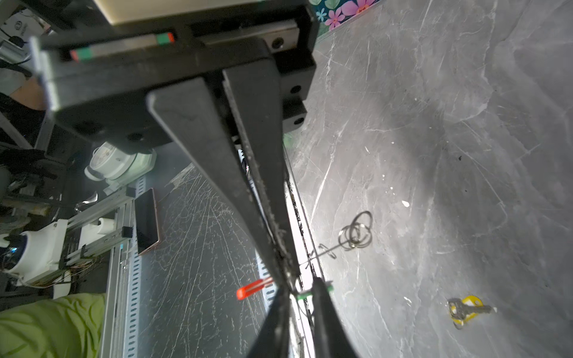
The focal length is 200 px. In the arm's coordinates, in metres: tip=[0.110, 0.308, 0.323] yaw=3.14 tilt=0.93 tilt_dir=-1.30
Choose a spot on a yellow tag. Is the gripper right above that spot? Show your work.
Yellow tag: at (472, 301)
Spot straight below the gripper: (298, 287)
Gap right in the image ~ 0.159 m
Gap up in the image ~ -0.041 m
Image right, in the arm's axes = (cos(yaw), sin(yaw)) = (cos(3.14), sin(3.14)) = (-1.000, 0.002)
Image up, in the arm's axes = (-sin(yaw), cos(yaw)) = (-0.002, -1.000)
Move = gap right * image right + gap up * image up = 0.159 * (-1.000, 0.002) + (-0.041) * (-0.002, -1.000) = (-0.159, 0.041) m
New position = tip + move = (0.110, 0.308) + (-0.159, 0.041) = (-0.049, 0.349) m
Length of the move = sqrt((-0.159)**2 + 0.041**2) = 0.164 m
Lined up (within 0.02 m)? 0.164 >= 0.02, so no
